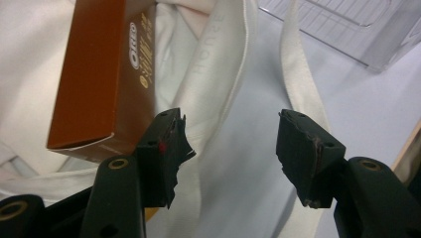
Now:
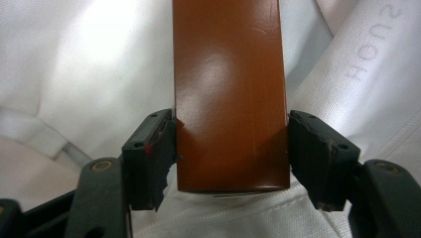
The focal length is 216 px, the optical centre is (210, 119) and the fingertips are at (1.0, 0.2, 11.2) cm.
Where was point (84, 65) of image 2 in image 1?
[37, 101]
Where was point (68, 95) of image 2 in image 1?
[21, 120]
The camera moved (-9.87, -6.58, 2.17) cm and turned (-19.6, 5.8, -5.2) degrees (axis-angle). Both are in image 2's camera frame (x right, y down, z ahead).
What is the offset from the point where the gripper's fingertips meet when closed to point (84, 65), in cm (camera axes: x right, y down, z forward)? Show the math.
Same point in image 1: (37, 101)
Lens distortion: small
With the camera's turn undone = (37, 101) rotated by (19.6, -5.8, 5.2) degrees = (-19, -6)
Disparity in x = -19 - 84 = -103 px
Pixels from centre = -19 - 210 = -229 px
Depth = (focal length * move right - pixels from centre * move ahead) / disparity = (216 * (-9.87) - (-229) * 2.17) / (-103) = (-2131.92 - (-496.93)) / (-103) = -1634.99 / (-103) = 15.9 cm
Right of the camera = (x - centre x) * depth / focal length = (84 - 210) * 15.9 / 216 = -9.3 cm
Down from the camera = (y - centre y) * depth / focal length = (65 - 119) * 15.9 / 216 = -4.0 cm
Offset = (right, down, depth) - fingertips = (-9.3, -4.0, 15.9) - (1.0, 0.2, 11.2) = (-10.3, -4.2, 4.7) cm
Would the fingertips close on that exact spot? no
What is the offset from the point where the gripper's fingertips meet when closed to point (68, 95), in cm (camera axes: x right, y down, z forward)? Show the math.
Same point in image 1: (21, 120)
Lens distortion: small
With the camera's turn undone = (21, 120) rotated by (19.6, -5.8, 5.2) degrees = (-35, 17)
Disparity in x = -35 - 68 = -103 px
Pixels from centre = -35 - 210 = -245 px
Depth = (focal length * move right - pixels from centre * move ahead) / disparity = (216 * (-9.87) - (-245) * 2.17) / (-103) = (-2131.92 - (-531.65)) / (-103) = -1600.27 / (-103) = 15.5 cm
Right of the camera = (x - centre x) * depth / focal length = (68 - 210) * 15.5 / 216 = -10.2 cm
Down from the camera = (y - centre y) * depth / focal length = (95 - 119) * 15.5 / 216 = -1.7 cm
Offset = (right, down, depth) - fingertips = (-10.2, -1.7, 15.5) - (1.0, 0.2, 11.2) = (-11.2, -1.9, 4.3) cm
Would the fingertips close on that exact spot? no
